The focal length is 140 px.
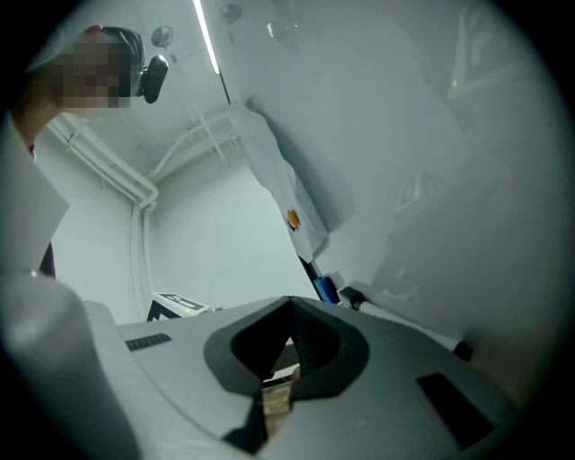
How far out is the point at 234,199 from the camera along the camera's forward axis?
1.658m

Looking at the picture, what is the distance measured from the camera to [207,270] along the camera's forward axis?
1.371 meters

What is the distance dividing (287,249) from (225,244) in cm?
72.0

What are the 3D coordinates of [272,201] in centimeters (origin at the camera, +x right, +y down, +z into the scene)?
(-19.9, -37.3, 162.7)

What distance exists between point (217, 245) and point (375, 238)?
1655 mm

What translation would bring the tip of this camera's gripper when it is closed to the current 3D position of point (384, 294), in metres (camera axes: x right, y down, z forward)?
(0.067, -0.014, -0.036)

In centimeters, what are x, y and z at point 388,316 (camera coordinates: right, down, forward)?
(6.7, 5.7, 7.1)

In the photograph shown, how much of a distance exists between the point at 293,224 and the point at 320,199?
0.105 m

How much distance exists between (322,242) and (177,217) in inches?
86.02

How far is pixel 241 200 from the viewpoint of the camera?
5.407 ft

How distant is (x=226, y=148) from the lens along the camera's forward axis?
6.585 ft

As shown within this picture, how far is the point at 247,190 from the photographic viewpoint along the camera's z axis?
5.561 feet

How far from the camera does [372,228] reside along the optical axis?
61 millimetres

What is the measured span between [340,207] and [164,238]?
2271 millimetres

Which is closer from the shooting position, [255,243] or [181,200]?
[255,243]

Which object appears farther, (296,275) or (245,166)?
(245,166)

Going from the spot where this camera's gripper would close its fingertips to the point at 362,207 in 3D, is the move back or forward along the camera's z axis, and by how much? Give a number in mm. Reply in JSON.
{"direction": "back", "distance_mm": 47}

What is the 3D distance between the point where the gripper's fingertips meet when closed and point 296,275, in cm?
129.5

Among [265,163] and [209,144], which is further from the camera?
[209,144]

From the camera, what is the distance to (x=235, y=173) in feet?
5.917

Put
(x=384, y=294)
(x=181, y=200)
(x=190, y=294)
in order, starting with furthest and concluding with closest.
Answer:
(x=181, y=200), (x=190, y=294), (x=384, y=294)

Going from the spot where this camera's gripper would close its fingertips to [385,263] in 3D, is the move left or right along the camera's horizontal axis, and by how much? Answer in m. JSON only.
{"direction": "right", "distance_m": 0.057}

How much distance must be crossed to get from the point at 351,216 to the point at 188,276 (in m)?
1.840

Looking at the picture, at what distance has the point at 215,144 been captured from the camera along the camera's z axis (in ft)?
4.808

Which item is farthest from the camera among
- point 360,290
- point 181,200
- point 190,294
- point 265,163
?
point 181,200

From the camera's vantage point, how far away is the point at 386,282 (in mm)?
66

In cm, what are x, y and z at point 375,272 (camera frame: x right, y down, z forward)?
(5.2, 2.5, 7.3)
